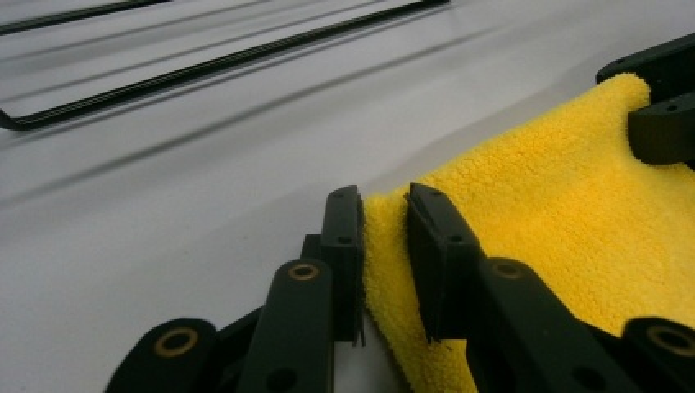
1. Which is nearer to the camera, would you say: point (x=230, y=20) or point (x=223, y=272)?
point (x=223, y=272)
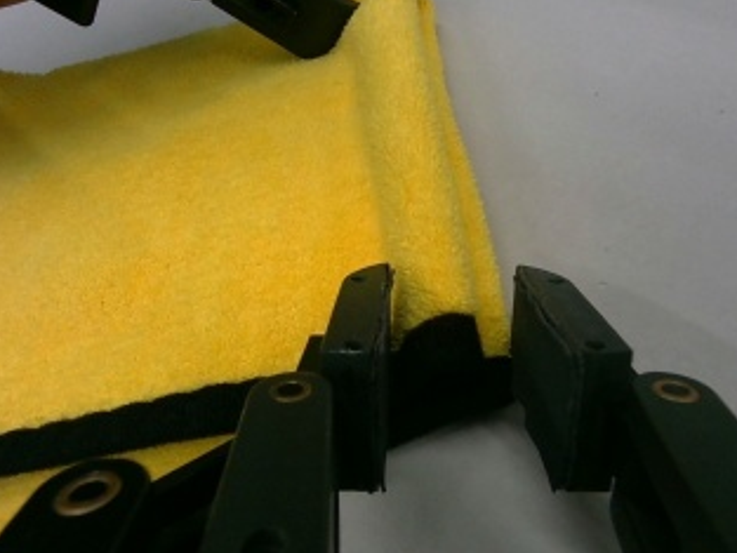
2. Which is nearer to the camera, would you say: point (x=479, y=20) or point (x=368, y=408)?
point (x=368, y=408)
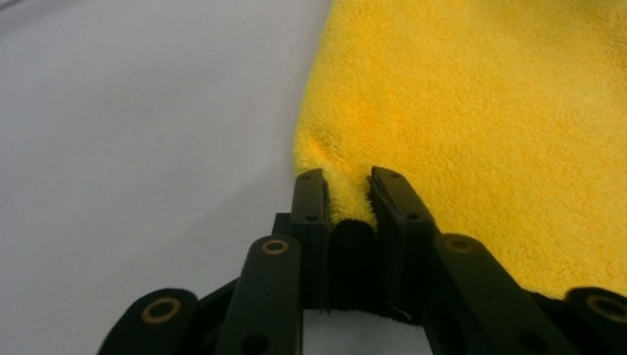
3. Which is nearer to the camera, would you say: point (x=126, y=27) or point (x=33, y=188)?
point (x=33, y=188)
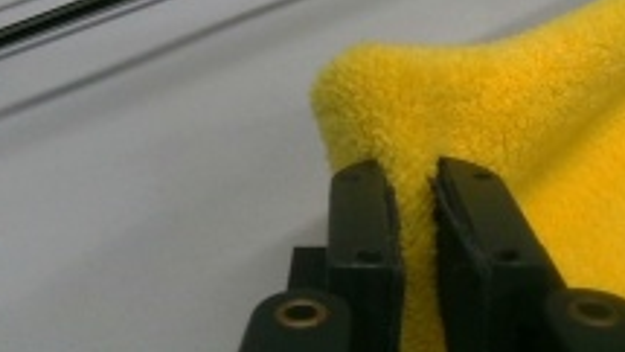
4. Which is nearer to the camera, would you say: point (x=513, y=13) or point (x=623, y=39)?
point (x=623, y=39)
